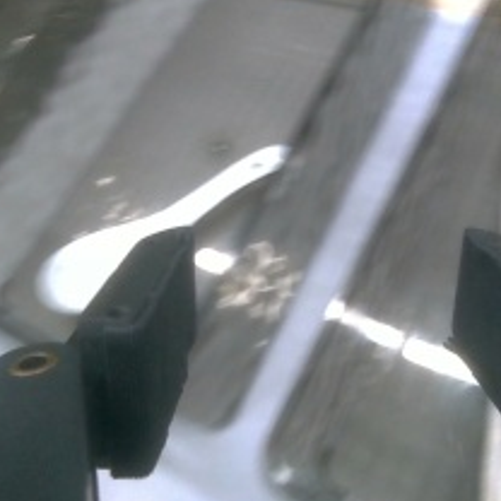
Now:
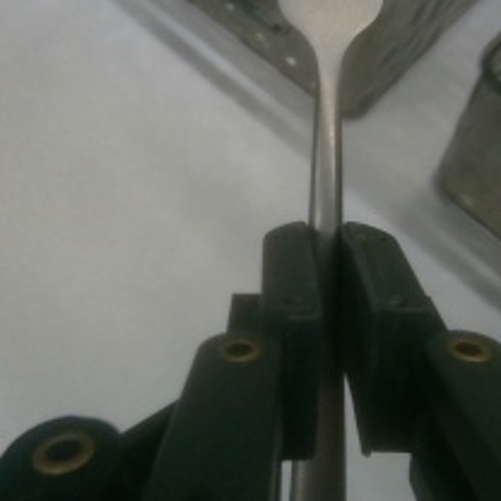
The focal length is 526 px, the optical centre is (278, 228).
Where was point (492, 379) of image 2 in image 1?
on the gripper
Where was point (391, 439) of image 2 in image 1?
on the gripper
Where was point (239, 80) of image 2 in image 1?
hidden
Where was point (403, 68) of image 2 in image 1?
[256, 362]
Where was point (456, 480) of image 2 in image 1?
on the gripper
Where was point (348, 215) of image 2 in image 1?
out of view
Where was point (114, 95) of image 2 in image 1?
out of view
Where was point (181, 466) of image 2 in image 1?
on the gripper
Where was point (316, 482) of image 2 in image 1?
on the gripper
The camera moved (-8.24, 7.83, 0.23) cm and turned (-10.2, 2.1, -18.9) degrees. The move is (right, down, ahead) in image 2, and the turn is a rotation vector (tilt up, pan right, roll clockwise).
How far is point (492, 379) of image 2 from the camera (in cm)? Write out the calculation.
Match in image 1: it moves with the camera, so can't triangulate
Depth ~ 6.3 cm
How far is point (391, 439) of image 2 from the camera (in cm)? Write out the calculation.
Match in image 1: it moves with the camera, so can't triangulate
Depth ~ 7.5 cm
